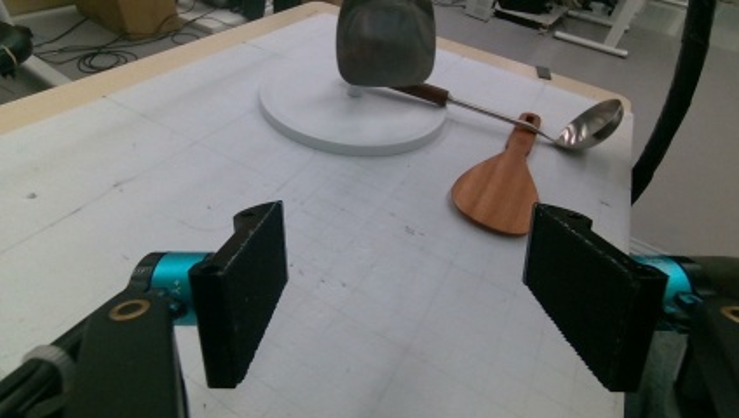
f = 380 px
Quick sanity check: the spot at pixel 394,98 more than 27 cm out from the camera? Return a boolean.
True
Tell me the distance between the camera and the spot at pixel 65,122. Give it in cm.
34.6 cm.
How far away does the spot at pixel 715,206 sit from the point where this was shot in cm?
148.9 cm.
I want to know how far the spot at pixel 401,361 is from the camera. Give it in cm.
22.2 cm.
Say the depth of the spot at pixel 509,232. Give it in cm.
30.0 cm.
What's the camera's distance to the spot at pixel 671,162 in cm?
169.2 cm.
